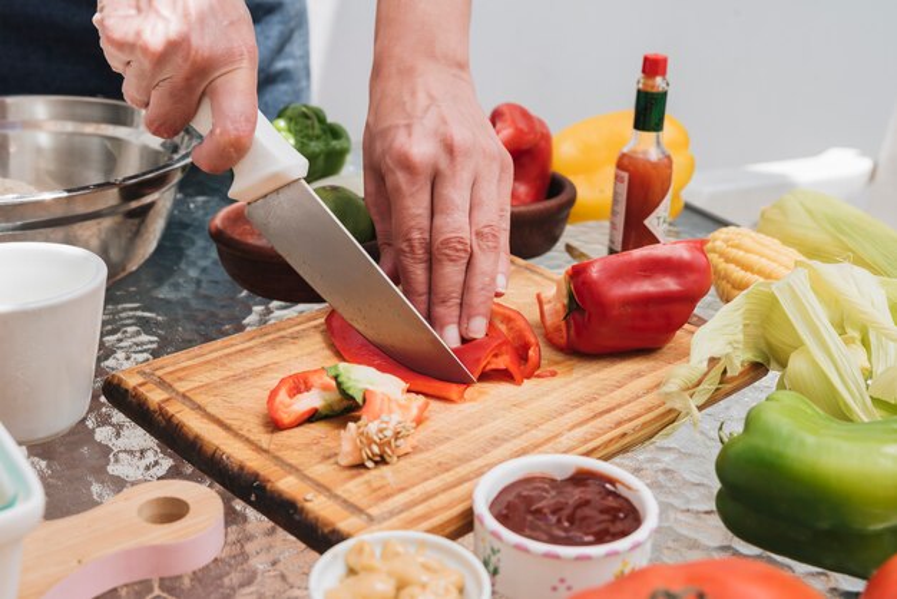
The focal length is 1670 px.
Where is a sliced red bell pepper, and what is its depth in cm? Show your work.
Pixel: (475, 354)
Endpoints: (340, 351), (540, 351)
Size in pixels = 540 − 340 = 200 px
True size ≈ 13.4 cm
Depth = focal length × true size / size in pixels = 1670 × 13.4 / 200 = 111.9 cm
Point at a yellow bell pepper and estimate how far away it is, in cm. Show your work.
Pixel: (601, 156)
Endpoints: (552, 166), (691, 154)
Size in pixels = √((691 − 552)² + (166 − 154)²) = 140 px
True size ≈ 12.1 cm
Depth = focal length × true size / size in pixels = 1670 × 12.1 / 140 = 144.3 cm
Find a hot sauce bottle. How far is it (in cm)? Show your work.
Pixel: (644, 168)
Endpoints: (634, 248), (656, 55)
Size in pixels = √((656 − 634)² + (248 − 55)²) = 194 px
True size ≈ 14.8 cm
Depth = focal length × true size / size in pixels = 1670 × 14.8 / 194 = 127.4 cm
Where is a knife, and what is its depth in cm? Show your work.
Pixel: (331, 252)
Endpoints: (199, 103), (454, 381)
Size in pixels = √((454 − 199)² + (381 − 103)²) = 377 px
True size ≈ 23.8 cm
Depth = focal length × true size / size in pixels = 1670 × 23.8 / 377 = 105.4 cm
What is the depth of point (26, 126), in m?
1.26
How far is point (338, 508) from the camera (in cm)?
96.0
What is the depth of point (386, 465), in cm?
99.8
